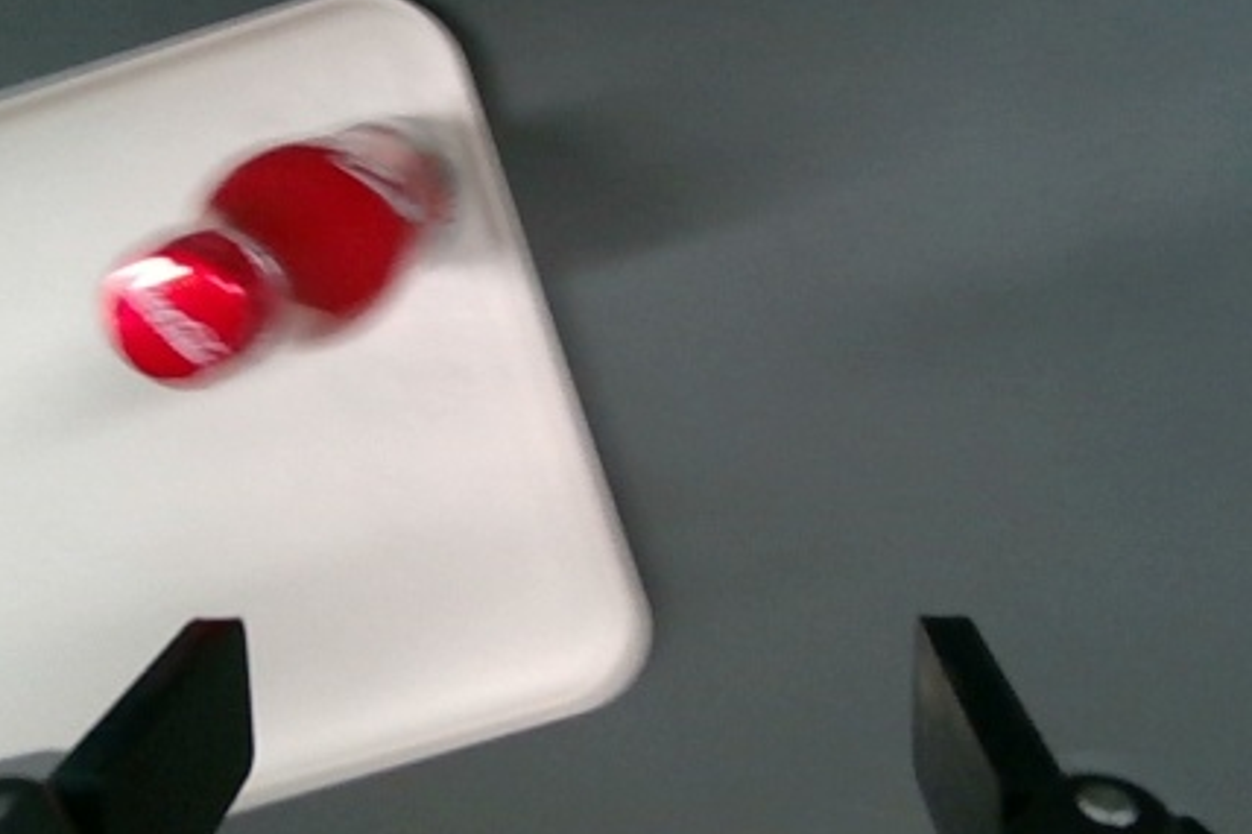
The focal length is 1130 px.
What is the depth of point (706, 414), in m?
0.399
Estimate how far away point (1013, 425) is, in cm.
40.5
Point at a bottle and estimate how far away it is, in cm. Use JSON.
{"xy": [311, 229], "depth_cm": 26.5}
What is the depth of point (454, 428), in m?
0.394
